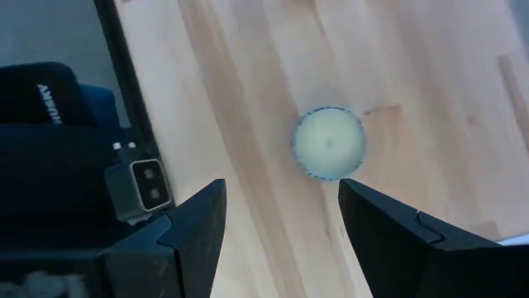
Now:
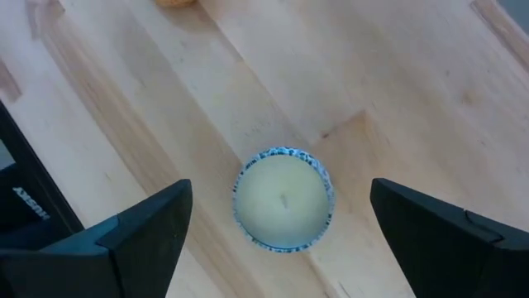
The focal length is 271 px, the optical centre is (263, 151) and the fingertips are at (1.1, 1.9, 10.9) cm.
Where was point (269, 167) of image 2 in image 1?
[325, 116]
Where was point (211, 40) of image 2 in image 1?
[306, 13]
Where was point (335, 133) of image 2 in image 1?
[374, 114]
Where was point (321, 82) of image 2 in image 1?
[377, 74]
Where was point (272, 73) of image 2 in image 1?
[344, 52]
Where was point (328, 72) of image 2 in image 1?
[384, 69]
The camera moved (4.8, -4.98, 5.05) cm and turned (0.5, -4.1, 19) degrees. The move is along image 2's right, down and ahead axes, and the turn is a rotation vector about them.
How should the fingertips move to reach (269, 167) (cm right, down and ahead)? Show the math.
Same point in image 1: (325, 116)
Lens distortion: small
With the camera's turn undone = (325, 116) rotated by (-0.5, 4.1, -19) degrees = (331, 96)
Shift in y = 96 - 167 = -71 px
Pixels from centre = 96 - 151 = -55 px
Depth = (focal length * move down - pixels from centre * move ahead) / shift = (271 * (-4.98) - (-55) * 5.05) / (-71) = (-1349.58 - (-277.75)) / (-71) = -1071.83 / (-71) = 15.1 cm
Right of the camera = (x - centre x) * depth / focal length = (269 - 263) * 15.1 / 271 = 0.3 cm
Down from the camera = (y - centre y) * depth / focal length = (167 - 151) * 15.1 / 271 = 0.9 cm
Offset = (right, down, depth) - fingertips = (0.3, 0.9, 15.1) - (1.1, 1.9, 10.9) = (-0.8, -1.0, 4.2) cm
Between the fingers? no
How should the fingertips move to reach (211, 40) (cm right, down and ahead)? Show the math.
Same point in image 1: (306, 13)
Lens distortion: small
With the camera's turn undone = (306, 13) rotated by (-0.5, 4.1, -19) degrees = (278, 5)
Shift in x = 278 - 211 = 67 px
Pixels from centre = 278 - 263 = 15 px
Depth = (focal length * move right - pixels from centre * move ahead) / shift = (271 * 4.8 - 15 * 5.05) / 67 = (1300.8 - 75.75) / 67 = 1225.05 / 67 = 18.3 cm
Right of the camera = (x - centre x) * depth / focal length = (211 - 263) * 18.3 / 271 = -3.5 cm
Down from the camera = (y - centre y) * depth / focal length = (40 - 151) * 18.3 / 271 = -7.5 cm
Offset = (right, down, depth) - fingertips = (-3.5, -7.5, 18.3) - (1.1, 1.9, 10.9) = (-4.6, -9.4, 7.4) cm
Between the fingers? no
